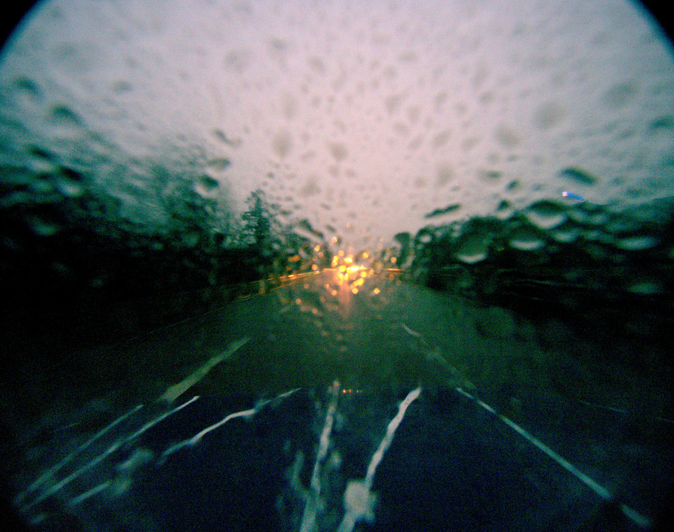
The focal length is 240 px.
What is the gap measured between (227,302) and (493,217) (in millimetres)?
72669

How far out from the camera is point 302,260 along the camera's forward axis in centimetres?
6933

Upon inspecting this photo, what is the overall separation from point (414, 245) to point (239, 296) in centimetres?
7164

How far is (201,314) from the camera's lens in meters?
9.81

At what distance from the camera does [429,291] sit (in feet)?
48.4

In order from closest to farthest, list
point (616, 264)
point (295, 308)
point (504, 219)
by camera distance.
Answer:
point (295, 308), point (616, 264), point (504, 219)

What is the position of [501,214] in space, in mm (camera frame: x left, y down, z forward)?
(-42934, -14305, 62044)

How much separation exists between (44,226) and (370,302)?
1909 cm

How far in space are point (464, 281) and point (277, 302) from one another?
1003cm

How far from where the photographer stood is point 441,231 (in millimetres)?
66802

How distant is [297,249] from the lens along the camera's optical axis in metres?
67.6

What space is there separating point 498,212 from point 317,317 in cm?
7125

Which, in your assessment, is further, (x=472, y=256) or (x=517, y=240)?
(x=472, y=256)

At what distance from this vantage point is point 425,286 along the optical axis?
1671 cm

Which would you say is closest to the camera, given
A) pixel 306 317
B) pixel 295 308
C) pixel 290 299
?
pixel 306 317

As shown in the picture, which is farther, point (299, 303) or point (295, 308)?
point (299, 303)

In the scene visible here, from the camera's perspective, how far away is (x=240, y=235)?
46434 mm

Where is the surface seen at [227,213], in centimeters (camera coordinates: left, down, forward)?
(1179, -581, 2517)

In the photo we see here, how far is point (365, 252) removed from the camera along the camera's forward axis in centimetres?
373

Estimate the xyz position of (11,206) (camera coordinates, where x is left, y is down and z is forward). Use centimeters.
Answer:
(1612, -304, 1167)

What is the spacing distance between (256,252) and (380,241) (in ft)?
163

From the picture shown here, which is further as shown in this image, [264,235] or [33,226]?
[264,235]

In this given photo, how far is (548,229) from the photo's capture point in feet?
173
